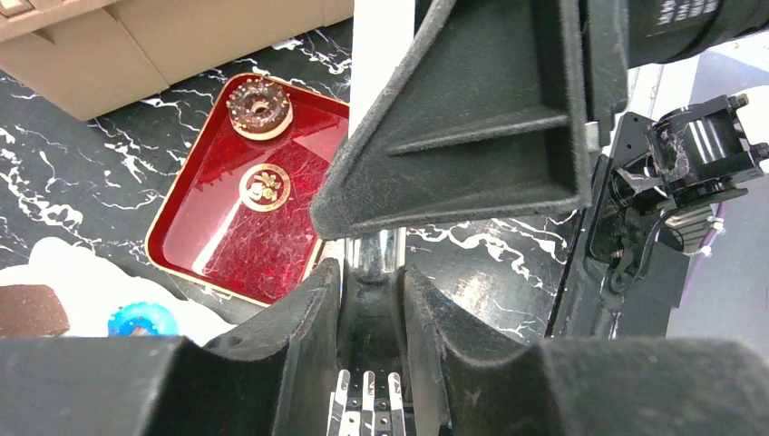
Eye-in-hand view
Give me the width of the chocolate donut at (257, 104), please.
Roughly 6.8 centimetres.
So how far away from us is the chocolate donut at (257, 104) in this picture?
Roughly 44.2 centimetres.
